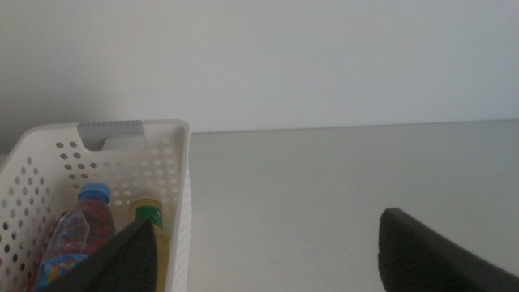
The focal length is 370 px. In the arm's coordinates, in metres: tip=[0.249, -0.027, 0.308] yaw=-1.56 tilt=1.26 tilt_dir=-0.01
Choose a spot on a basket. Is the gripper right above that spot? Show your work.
Basket: pixel (51, 165)
Where the gripper would land: below the image
Error right in the image ≈ -0.246 m
Error up in the image ≈ 0.262 m
Image right, in the arm's axes = (cos(yaw), sin(yaw)) = (cos(-1.56), sin(-1.56)) = (0.011, -1.000)
Image up, in the arm's axes = (-sin(yaw), cos(yaw)) = (1.000, 0.011)
Move = error right · image right + error up · image up = -0.246 · (0.011, -1.000) + 0.262 · (1.000, 0.011) = (0.259, 0.249) m
New position = tip + move = (0.249, -0.027) + (0.259, 0.249) = (0.508, 0.222) m
Distance to move = √(0.259² + 0.249²) = 0.359 m
Lined up (within 0.02 m)? 0.359 ≥ 0.02, so no
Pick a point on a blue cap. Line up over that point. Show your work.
Blue cap: pixel (94, 190)
Where the gripper would land: below the image
Error right in the image ≈ -0.188 m
Error up in the image ≈ 0.231 m
Image right, in the arm's axes = (cos(yaw), sin(yaw)) = (cos(-1.56), sin(-1.56)) = (0.011, -1.000)
Image up, in the arm's axes = (-sin(yaw), cos(yaw)) = (1.000, 0.011)
Move = error right · image right + error up · image up = -0.188 · (0.011, -1.000) + 0.231 · (1.000, 0.011) = (0.229, 0.191) m
New position = tip + move = (0.249, -0.027) + (0.229, 0.191) = (0.478, 0.164) m
Distance to move = √(0.229² + 0.191²) = 0.298 m
Lined up before the move (within 0.02 m)? 0.298 ≥ 0.02, so no
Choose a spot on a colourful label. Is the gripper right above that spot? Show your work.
Colourful label: pixel (152, 211)
Where the gripper would land: below the image
Error right in the image ≈ -0.133 m
Error up in the image ≈ 0.246 m
Image right, in the arm's axes = (cos(yaw), sin(yaw)) = (cos(-1.56), sin(-1.56)) = (0.011, -1.000)
Image up, in the arm's axes = (-sin(yaw), cos(yaw)) = (1.000, 0.011)
Move = error right · image right + error up · image up = -0.133 · (0.011, -1.000) + 0.246 · (1.000, 0.011) = (0.245, 0.136) m
New position = tip + move = (0.249, -0.027) + (0.245, 0.136) = (0.494, 0.109) m
Distance to move = √(0.245² + 0.136²) = 0.280 m
Lined up (within 0.02 m)? 0.280 ≥ 0.02, so no
